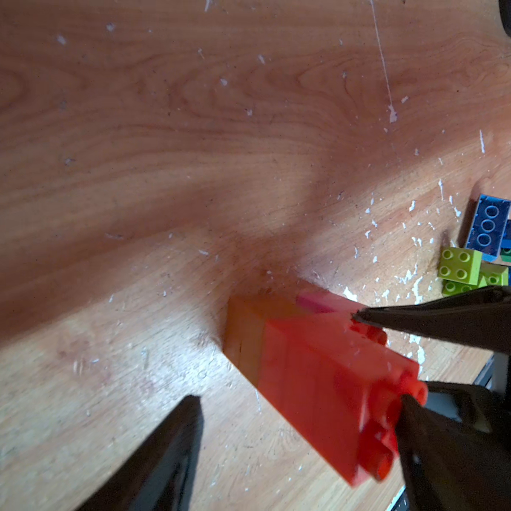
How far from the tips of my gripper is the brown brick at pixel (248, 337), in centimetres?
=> Distance is 5.3 centimetres.
